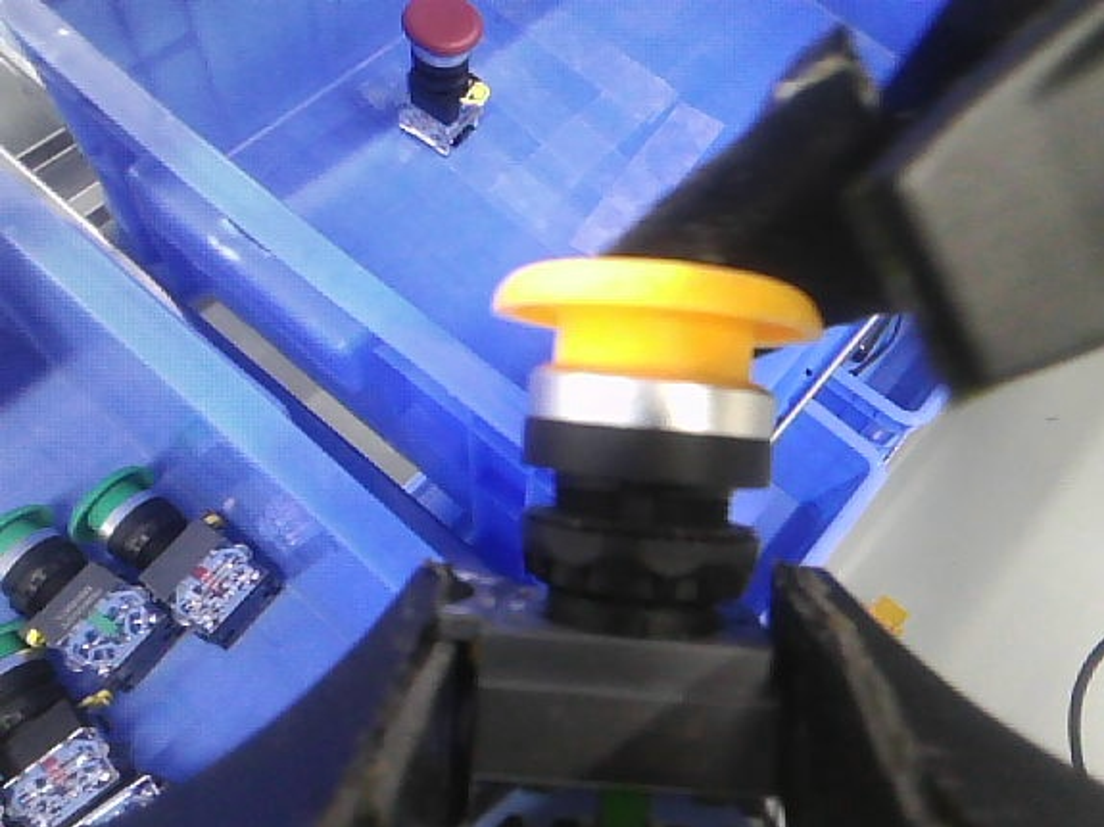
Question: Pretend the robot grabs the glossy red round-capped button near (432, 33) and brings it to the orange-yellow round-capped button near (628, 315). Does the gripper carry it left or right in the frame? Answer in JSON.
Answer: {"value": "right"}

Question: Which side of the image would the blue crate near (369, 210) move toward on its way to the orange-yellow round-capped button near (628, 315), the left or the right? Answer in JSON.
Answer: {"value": "right"}

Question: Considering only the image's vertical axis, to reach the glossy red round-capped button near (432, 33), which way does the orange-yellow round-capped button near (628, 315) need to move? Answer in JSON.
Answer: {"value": "up"}

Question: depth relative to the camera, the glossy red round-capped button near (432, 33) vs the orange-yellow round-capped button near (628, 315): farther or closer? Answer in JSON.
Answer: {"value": "farther"}

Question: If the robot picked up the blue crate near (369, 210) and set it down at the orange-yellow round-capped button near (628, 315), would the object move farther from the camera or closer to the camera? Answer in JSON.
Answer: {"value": "closer"}

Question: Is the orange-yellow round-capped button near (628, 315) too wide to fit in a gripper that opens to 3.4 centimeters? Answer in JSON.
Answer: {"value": false}

